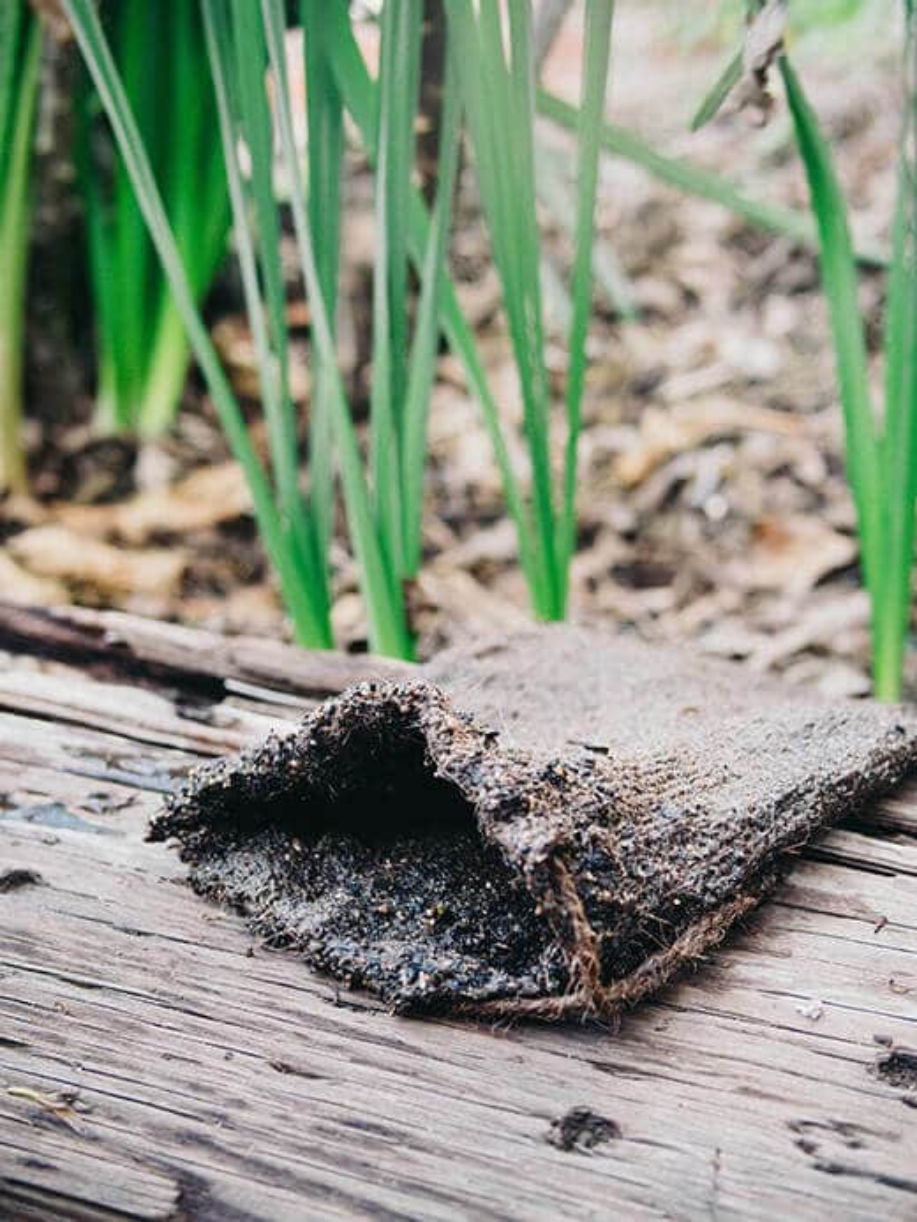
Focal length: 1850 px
<question>Depth of the long grass blade located at 843,321 from the viewer? Measure in centimeters. Format: JSON</question>
<answer>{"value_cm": 50.0}</answer>
<question>How do the dry fallen leaf located at 164,506 and the soil debris on wood located at 581,1131 compare, which is closer to the camera? Format: JSON</question>
<answer>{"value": "soil debris on wood"}</answer>
<question>Work out whether the spot at 184,554 or the spot at 716,822 is the more distant one. Format: JSON</question>
<answer>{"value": "spot at 184,554"}</answer>
<question>Checking: how far is the spot at 441,998 from my camera right now? Measure in centimeters. Format: JSON</question>
<answer>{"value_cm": 38.2}</answer>
<question>Q: distance between the spot at 441,998 and the soil debris on wood located at 581,1131? Measure in centimeters. Format: JSON</question>
<answer>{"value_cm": 4.1}</answer>
<question>If you stretched a string from the dry fallen leaf located at 164,506 straight to the long grass blade located at 843,321, how long would it be? Measure in centimeters. Format: JSON</question>
<answer>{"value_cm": 28.0}</answer>
